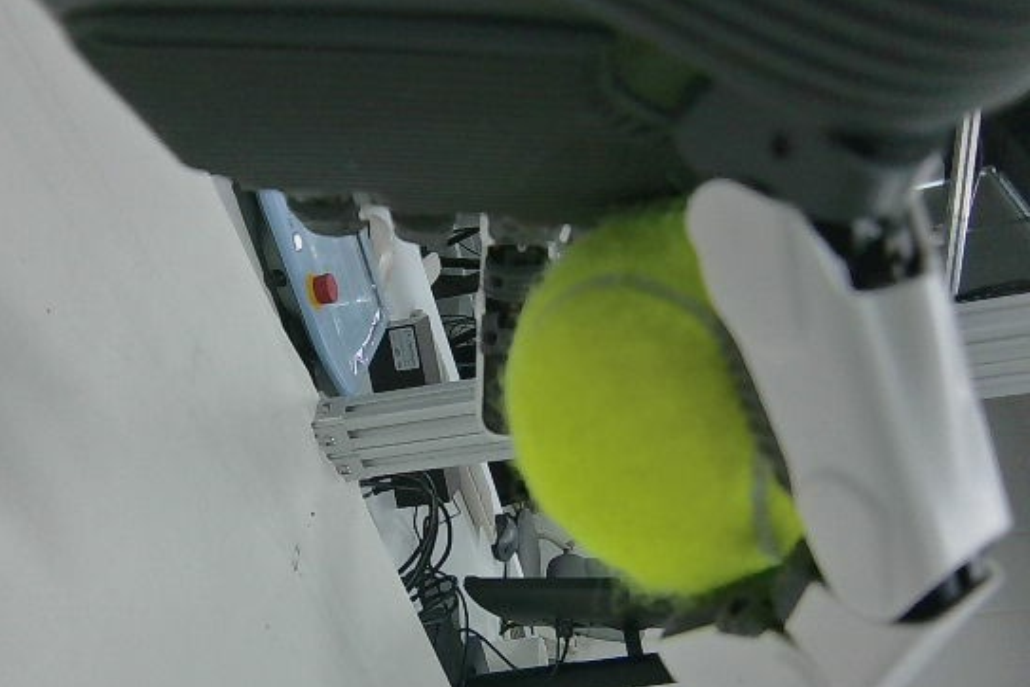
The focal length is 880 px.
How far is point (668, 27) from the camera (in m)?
0.068
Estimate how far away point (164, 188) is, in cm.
50.5
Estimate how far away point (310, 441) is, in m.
0.657
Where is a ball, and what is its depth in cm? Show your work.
Pixel: (640, 456)
Endpoints: (568, 251), (697, 594)
Span in the image = √((697 − 568)² + (594 − 251)²) = 366 px
Physical span ≈ 4.9 cm
Distance from the camera = focal length × physical span ÷ span in the image = 880 × 4.9 ÷ 366 = 11.8 cm
